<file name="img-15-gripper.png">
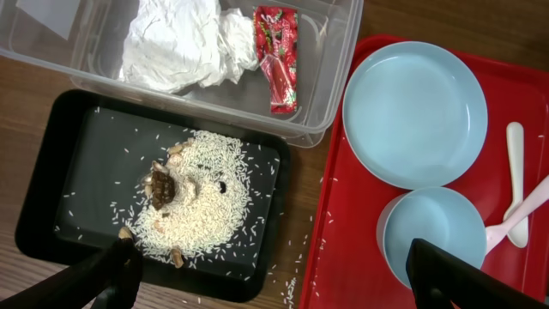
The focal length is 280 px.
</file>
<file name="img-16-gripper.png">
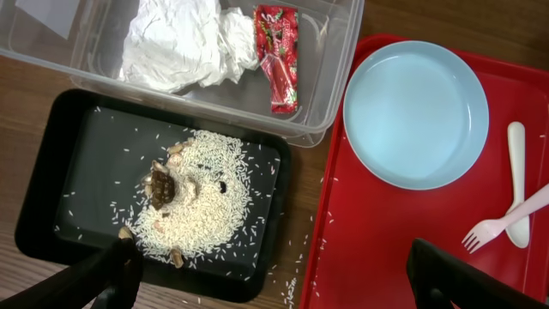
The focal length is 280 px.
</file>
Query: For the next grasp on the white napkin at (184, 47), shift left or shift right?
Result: left
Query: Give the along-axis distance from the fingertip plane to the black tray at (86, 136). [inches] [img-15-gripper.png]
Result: 9.5
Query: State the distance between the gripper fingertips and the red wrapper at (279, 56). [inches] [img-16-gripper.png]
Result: 11.3
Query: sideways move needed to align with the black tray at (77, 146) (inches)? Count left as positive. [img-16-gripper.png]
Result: 9.4
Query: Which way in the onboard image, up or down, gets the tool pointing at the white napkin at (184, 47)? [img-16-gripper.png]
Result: up
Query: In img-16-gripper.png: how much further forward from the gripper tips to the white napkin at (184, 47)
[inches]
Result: 11.0
